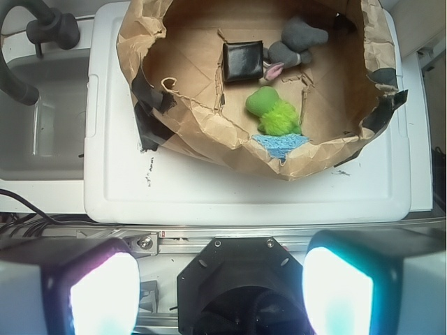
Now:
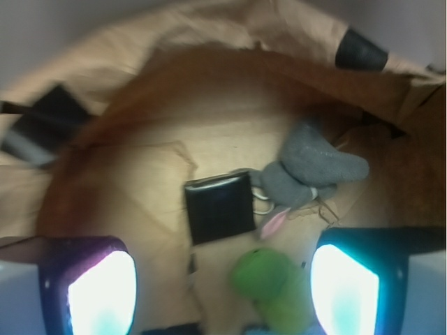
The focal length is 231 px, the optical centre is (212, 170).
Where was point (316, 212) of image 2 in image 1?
[299, 78]
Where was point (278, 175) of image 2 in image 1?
[278, 45]
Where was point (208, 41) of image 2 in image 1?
out of view
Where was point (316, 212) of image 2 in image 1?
[300, 78]
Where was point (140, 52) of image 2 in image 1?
out of view
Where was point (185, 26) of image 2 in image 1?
out of view
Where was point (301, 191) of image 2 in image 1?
[291, 54]
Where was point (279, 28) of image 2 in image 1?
out of view
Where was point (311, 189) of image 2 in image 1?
[297, 54]
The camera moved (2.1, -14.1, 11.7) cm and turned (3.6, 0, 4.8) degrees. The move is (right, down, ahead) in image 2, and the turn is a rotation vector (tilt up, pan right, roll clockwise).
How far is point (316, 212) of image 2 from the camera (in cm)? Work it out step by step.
Match in image 1: (299, 78)
Lens distortion: small
Without the rotation = (299, 78) rotated by (-3.6, 0, -4.8) degrees = (290, 88)
Shift in y = 88 - 212 = -124 px
Pixels from centre = 88 - 170 = -82 px
Depth = (focal length * move down - pixels from centre * move ahead) / shift = (231 * (-14.1) - (-82) * 11.7) / (-124) = (-3257.1 - (-959.4)) / (-124) = -2297.7 / (-124) = 18.5 cm
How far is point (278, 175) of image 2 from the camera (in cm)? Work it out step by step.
Match in image 1: (278, 45)
Lens distortion: small
Without the rotation = (278, 45) rotated by (-3.6, 0, -4.8) degrees = (266, 58)
Shift in y = 58 - 175 = -117 px
Pixels from centre = 58 - 170 = -112 px
Depth = (focal length * move down - pixels from centre * move ahead) / shift = (231 * (-14.1) - (-112) * 11.7) / (-117) = (-3257.1 - (-1310.4)) / (-117) = -1946.7 / (-117) = 16.6 cm
